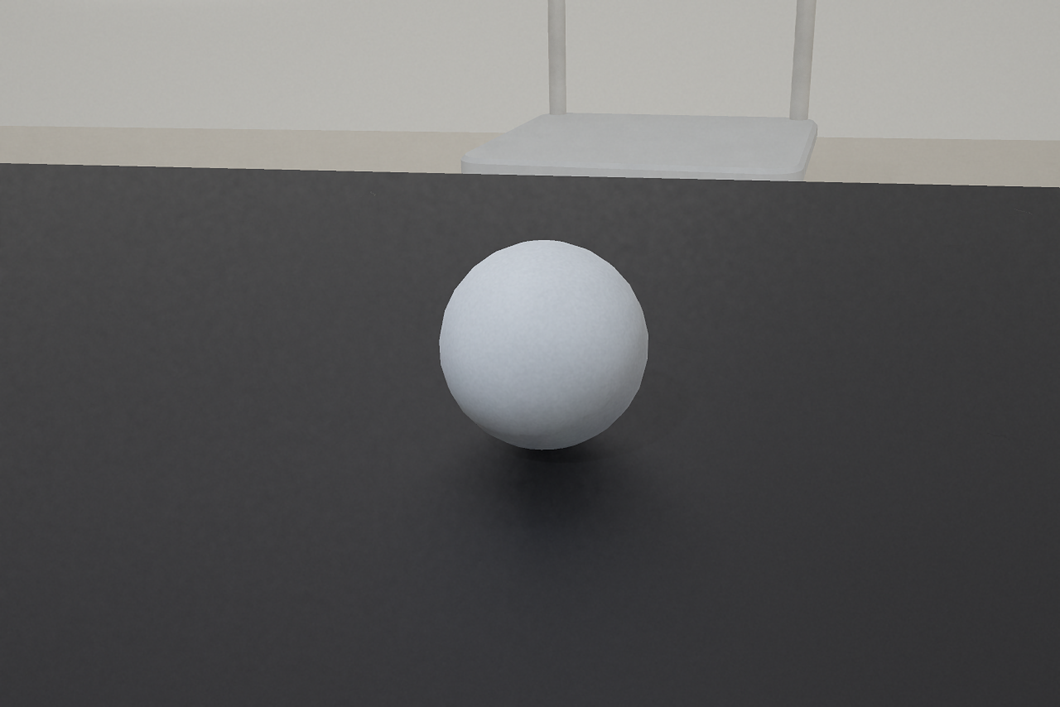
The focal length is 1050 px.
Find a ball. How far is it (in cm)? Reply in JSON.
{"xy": [543, 344], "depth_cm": 19.4}
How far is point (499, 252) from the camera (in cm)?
20.9
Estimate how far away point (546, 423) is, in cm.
20.0
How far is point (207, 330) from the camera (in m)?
0.29
